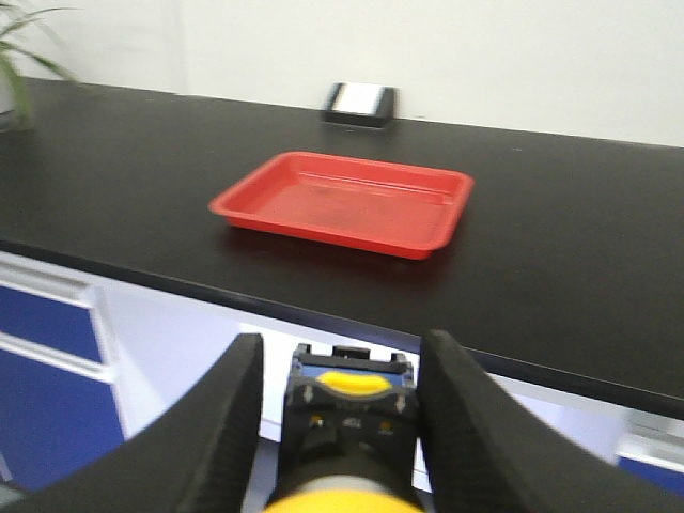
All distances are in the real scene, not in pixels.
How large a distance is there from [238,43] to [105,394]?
853 millimetres

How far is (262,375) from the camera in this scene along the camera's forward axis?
0.386 feet

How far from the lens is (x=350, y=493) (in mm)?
80

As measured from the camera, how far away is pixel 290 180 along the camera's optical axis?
89.6cm

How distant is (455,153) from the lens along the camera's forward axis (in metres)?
1.013

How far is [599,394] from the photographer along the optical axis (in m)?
0.493

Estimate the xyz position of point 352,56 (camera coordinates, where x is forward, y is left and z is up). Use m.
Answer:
(1.196, -0.028, 0.415)

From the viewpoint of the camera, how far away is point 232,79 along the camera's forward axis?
133.9 centimetres

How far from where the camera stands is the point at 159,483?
6.8 centimetres

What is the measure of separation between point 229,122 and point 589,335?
89.2 cm

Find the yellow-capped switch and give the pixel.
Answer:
(352, 410)

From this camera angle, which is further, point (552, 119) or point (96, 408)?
point (552, 119)

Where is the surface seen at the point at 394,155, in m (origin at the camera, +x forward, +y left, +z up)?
(1.002, -0.104, 0.160)

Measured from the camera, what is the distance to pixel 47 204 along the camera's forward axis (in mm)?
821

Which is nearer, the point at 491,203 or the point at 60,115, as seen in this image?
the point at 491,203

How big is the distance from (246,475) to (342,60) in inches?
47.22

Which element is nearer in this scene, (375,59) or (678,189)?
(678,189)

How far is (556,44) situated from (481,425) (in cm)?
111.6
